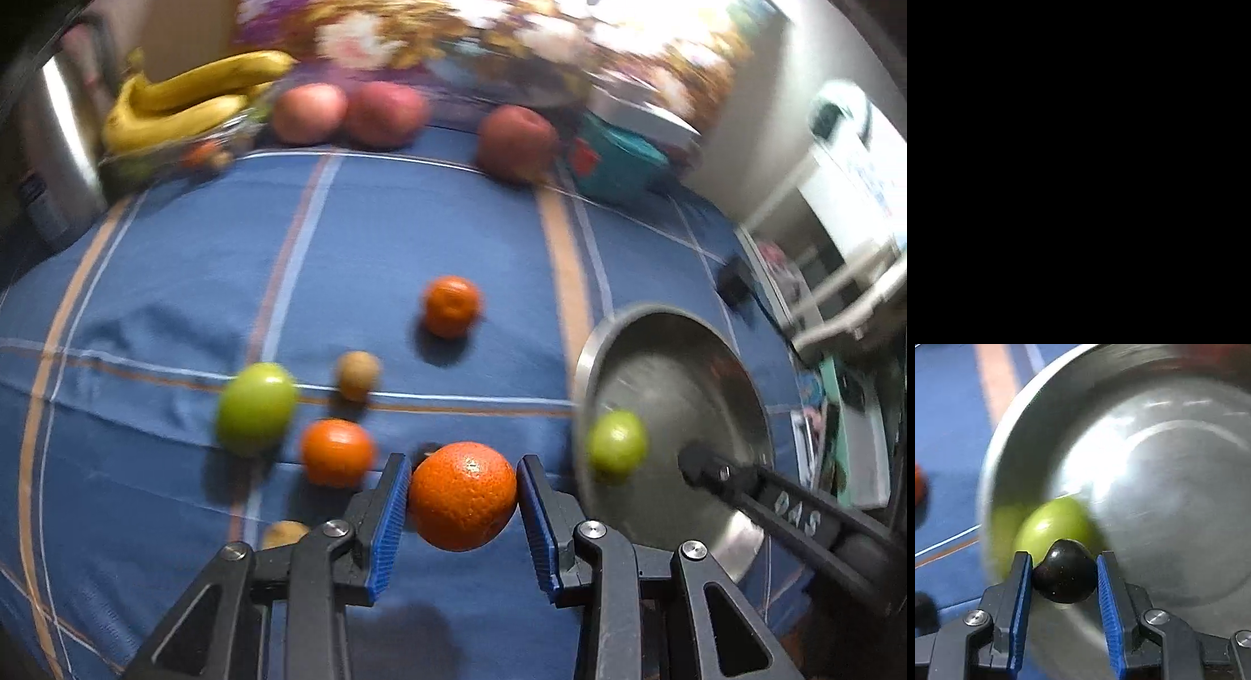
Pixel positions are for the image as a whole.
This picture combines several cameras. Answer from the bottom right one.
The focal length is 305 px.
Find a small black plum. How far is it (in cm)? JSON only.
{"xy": [1065, 577], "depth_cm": 11.2}
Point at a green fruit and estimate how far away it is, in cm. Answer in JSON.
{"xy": [1057, 526], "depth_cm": 15.3}
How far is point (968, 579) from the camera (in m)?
0.19
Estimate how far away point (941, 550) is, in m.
0.20
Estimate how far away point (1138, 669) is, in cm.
6.5
